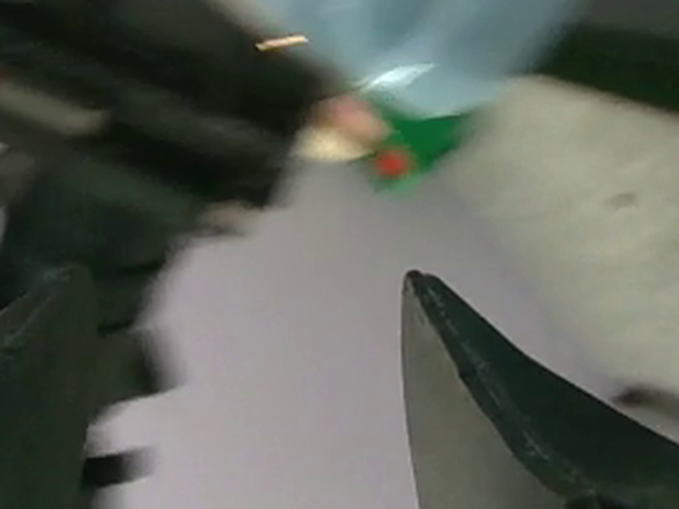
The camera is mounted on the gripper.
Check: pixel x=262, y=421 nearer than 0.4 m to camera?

no

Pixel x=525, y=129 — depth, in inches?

about 23.8 in

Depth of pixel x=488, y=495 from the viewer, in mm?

about 87 mm

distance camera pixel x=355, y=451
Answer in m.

about 0.940 m

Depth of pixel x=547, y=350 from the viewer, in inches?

about 37.0 in

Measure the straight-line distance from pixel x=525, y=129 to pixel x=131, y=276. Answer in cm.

about 38.3 cm

